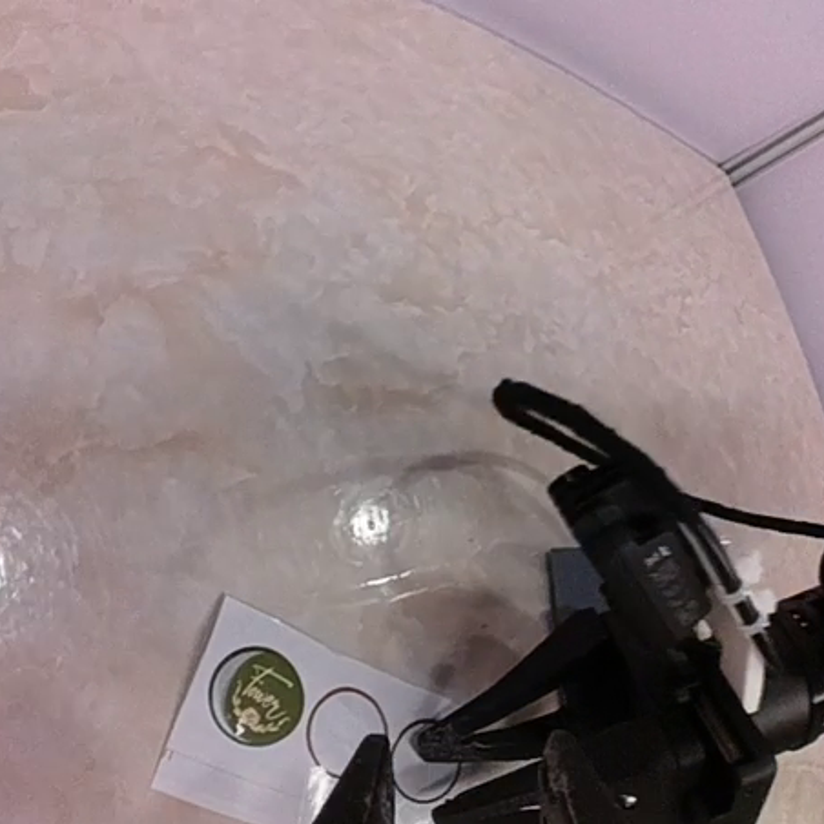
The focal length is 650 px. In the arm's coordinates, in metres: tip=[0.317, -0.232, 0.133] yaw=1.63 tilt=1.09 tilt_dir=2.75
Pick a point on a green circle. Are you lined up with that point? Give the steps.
Green circle: pixel (265, 691)
Going straight down, the gripper lands at: (222, 741)
Error right in the picture ~ 0.013 m
Error up in the picture ~ 0.017 m
Picture right, in the arm's axes = (cos(yaw), sin(yaw)) = (cos(1.63), sin(1.63)) = (-0.059, 0.998)
Picture up, in the arm's axes = (-sin(yaw), cos(yaw)) = (-0.998, -0.059)
Move = error right * picture right + error up * picture up = 0.013 * (-0.059, 0.998) + 0.017 * (-0.998, -0.059) = (-0.018, 0.012) m
Goal = tip + move = (0.317, -0.232) + (-0.018, 0.012) = (0.299, -0.220) m
Distance to move = sqrt((-0.018)**2 + 0.012**2) = 0.022 m
Lined up (within 0.02 m)? 0.022 >= 0.02, so no
